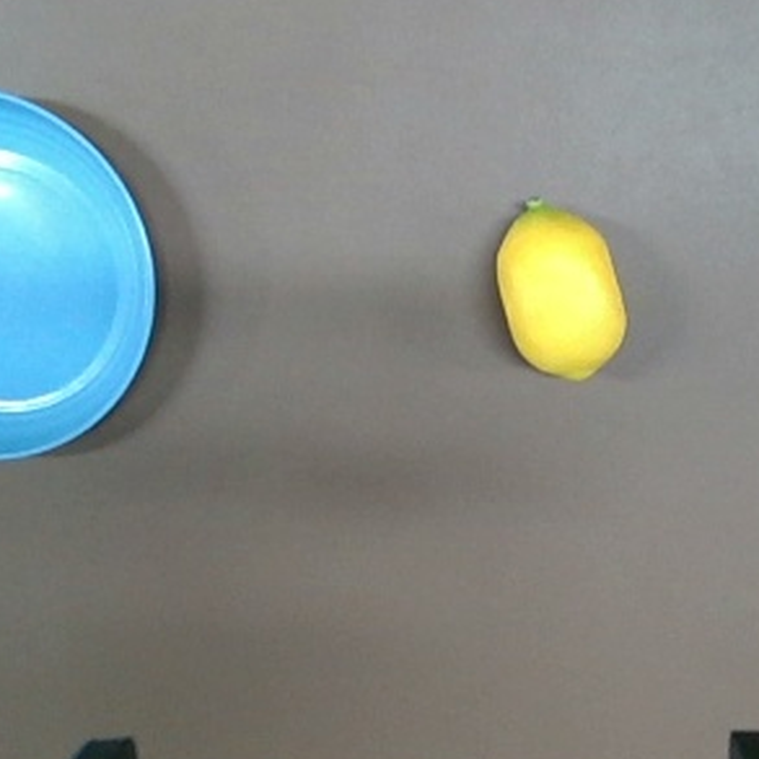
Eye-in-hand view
[request] With the gripper at the image centre, which of its sides is less likely to bump the lemon near (558,281), right or left?
[reply] left
[request] Is a small rightward camera yaw a good way to centre the lemon near (558,281)?
[reply] yes
